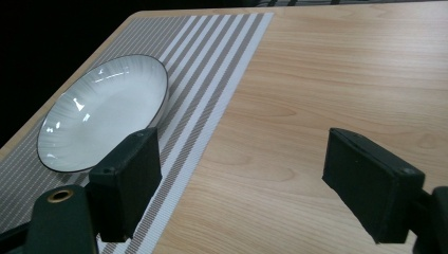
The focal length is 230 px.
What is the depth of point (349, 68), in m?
0.24
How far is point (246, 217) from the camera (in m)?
0.19
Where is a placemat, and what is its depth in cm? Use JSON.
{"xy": [204, 46], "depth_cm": 34.0}
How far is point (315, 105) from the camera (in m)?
0.23
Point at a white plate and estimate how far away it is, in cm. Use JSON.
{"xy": [112, 103], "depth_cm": 32.7}
